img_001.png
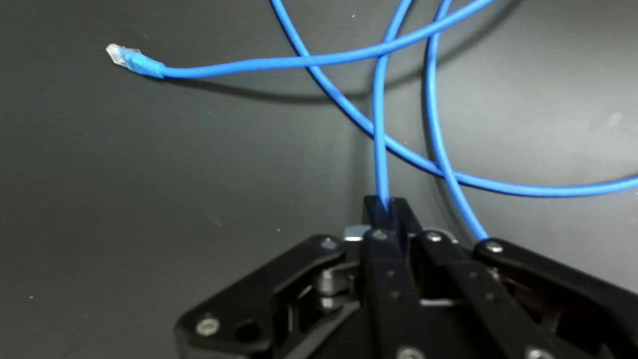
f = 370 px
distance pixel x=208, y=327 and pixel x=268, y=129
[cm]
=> 16.8
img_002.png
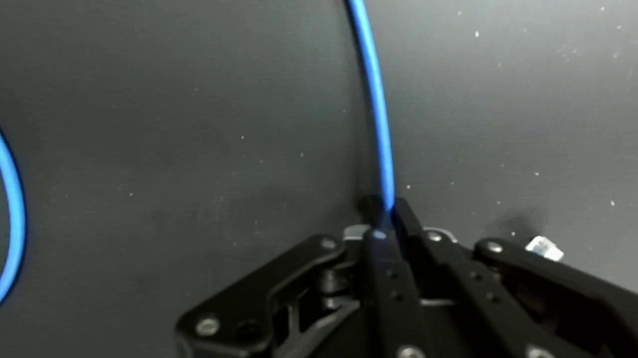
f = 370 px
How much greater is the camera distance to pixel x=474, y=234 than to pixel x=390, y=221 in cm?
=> 2.5
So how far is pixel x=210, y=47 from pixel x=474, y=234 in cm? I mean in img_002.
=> 15.2
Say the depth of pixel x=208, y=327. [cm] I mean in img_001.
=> 8.4
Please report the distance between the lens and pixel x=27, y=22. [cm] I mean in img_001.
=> 27.0
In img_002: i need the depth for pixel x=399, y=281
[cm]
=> 9.5
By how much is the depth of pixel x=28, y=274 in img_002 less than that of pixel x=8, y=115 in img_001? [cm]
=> 6.8
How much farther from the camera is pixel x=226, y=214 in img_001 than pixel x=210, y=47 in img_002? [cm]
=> 7.5
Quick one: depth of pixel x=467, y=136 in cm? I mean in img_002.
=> 16.7
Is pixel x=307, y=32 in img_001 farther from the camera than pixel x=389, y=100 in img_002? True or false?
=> true
